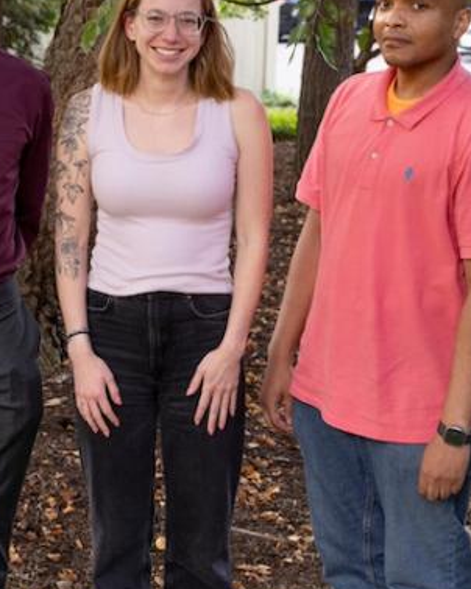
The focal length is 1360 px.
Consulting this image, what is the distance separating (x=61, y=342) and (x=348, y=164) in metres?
3.25

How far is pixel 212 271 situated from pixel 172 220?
0.16 meters

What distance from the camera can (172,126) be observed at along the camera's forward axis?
3.23 metres

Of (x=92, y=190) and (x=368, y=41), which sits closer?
(x=92, y=190)

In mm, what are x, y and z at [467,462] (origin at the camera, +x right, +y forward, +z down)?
(517, 3055, 375)

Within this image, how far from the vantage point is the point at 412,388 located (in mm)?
3126

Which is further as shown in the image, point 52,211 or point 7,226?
point 52,211

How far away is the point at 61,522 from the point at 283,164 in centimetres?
746

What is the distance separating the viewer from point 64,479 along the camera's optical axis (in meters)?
5.28

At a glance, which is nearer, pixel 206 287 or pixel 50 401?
pixel 206 287

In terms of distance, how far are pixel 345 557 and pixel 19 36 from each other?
8371 millimetres

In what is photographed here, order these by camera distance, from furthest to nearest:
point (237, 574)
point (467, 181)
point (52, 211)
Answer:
point (52, 211), point (237, 574), point (467, 181)

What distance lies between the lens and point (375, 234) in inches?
121

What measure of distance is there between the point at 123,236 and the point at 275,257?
5.81m

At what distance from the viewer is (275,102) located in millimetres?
21790

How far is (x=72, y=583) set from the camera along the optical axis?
4692 millimetres

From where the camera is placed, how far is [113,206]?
321 centimetres

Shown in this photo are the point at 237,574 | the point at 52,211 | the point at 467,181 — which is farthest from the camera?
the point at 52,211

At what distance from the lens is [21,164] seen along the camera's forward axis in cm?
339

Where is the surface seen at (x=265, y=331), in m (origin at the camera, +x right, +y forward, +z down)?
(0.16, 7.34, 0.20)

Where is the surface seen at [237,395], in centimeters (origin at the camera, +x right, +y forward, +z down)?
(1, 330, 24)

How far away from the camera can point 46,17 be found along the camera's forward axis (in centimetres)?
1125

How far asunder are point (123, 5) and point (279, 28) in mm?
24829
